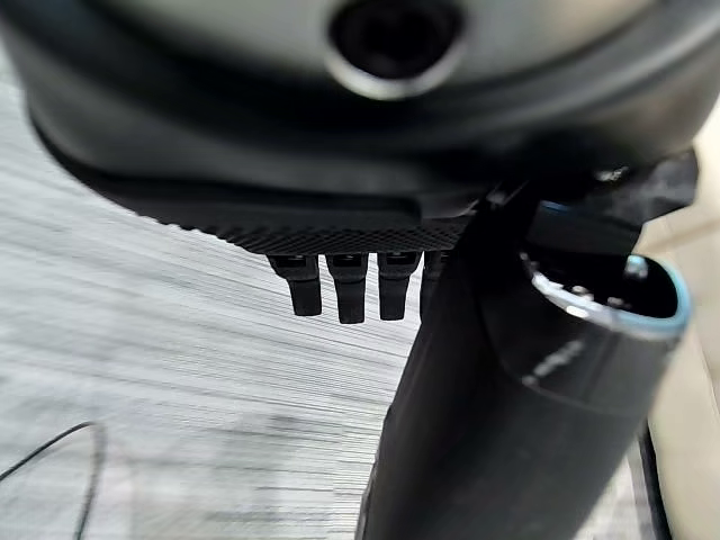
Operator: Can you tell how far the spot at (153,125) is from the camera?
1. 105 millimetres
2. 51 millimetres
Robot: 2.
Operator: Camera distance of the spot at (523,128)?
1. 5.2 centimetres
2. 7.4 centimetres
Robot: 1.
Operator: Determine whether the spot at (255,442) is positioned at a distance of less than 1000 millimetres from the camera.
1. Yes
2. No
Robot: 1.
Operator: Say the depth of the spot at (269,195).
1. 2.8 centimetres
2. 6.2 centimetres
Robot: 2.
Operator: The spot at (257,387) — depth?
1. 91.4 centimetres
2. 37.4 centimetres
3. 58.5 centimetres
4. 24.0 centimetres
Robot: 3.
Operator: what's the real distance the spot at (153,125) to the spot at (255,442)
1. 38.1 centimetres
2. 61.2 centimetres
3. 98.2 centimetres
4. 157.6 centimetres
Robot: 2.
